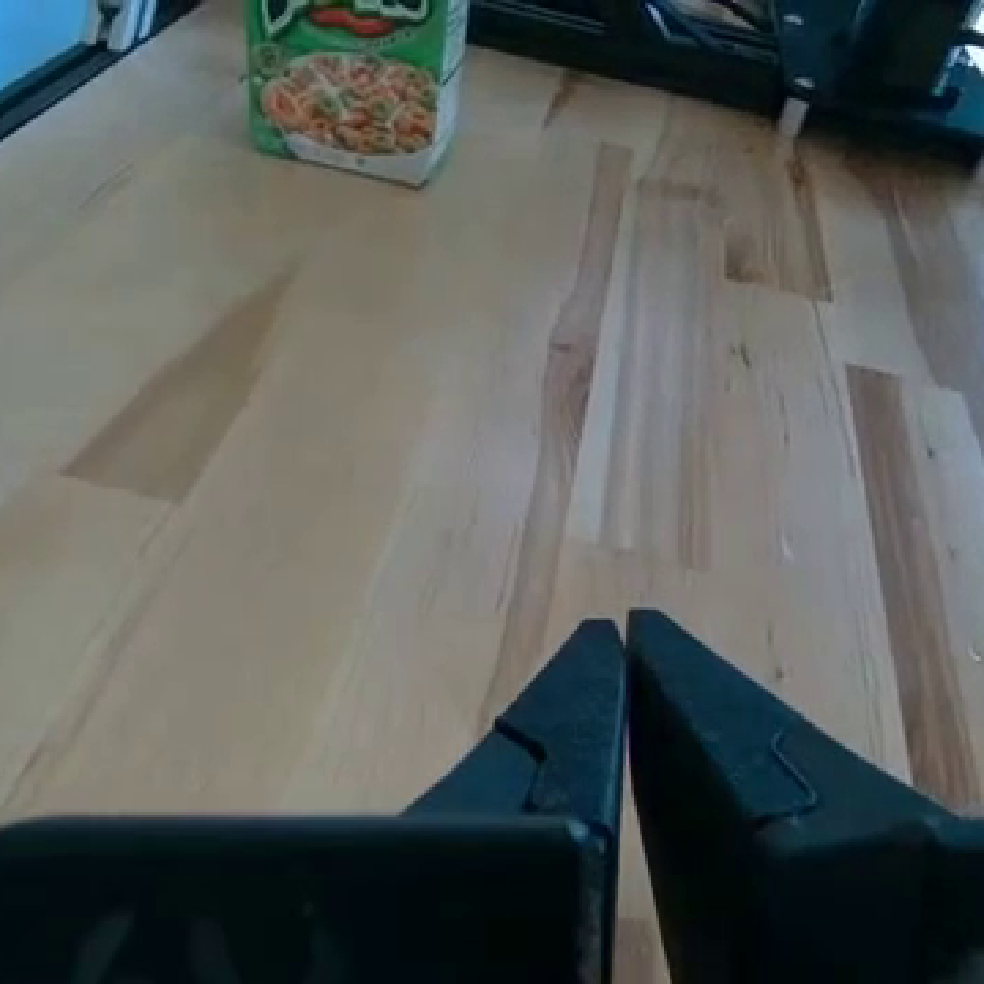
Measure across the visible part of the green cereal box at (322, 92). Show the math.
Real size ≈ 7.8 cm
Opposite edges: (250, 92), (457, 92)
Apparent size = 457 - 250 = 207 px
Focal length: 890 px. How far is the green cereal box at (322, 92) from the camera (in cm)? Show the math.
Distance = focal length × real size / apparent size = 890 × 7.8 / 207 = 33.5 cm
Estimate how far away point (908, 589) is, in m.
0.243
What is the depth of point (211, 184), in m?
0.326
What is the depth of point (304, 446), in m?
0.240
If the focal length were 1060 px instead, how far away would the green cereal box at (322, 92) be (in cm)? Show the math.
Distance = focal length × real size / apparent size = 1060 × 7.8 / 207 = 39.9 cm
